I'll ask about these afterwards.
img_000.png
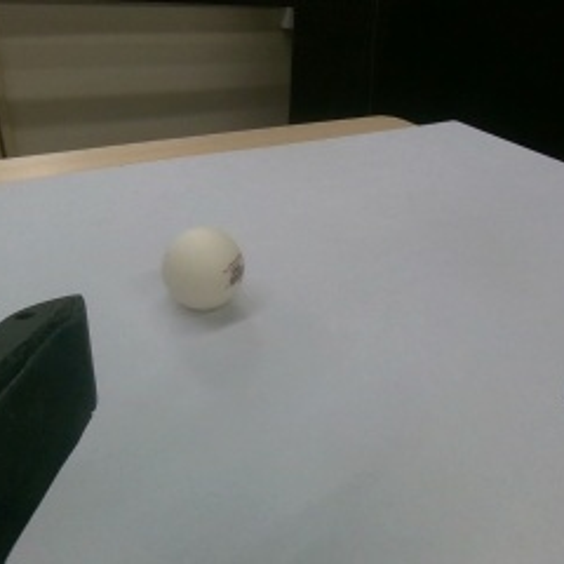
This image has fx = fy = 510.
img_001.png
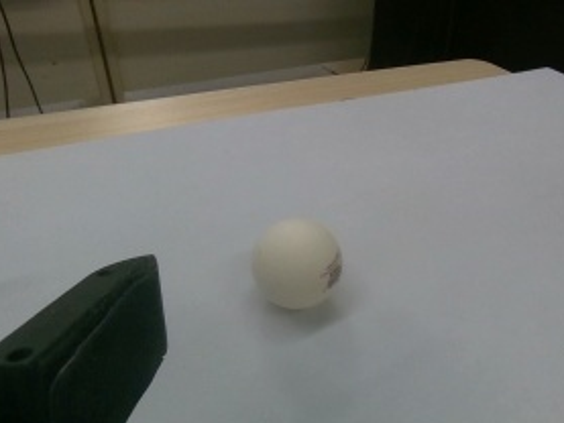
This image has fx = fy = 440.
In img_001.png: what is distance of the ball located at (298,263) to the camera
7.0 inches.

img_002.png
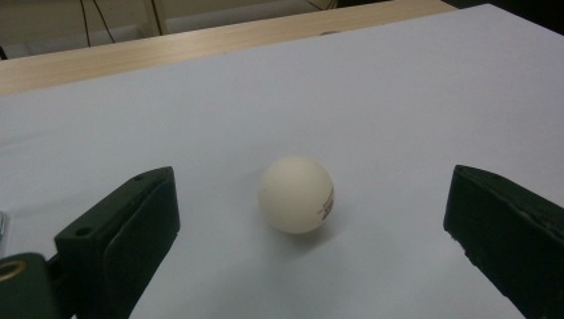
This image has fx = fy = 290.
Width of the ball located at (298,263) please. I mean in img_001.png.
1.4 inches.

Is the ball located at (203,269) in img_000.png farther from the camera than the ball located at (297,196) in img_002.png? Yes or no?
Yes.

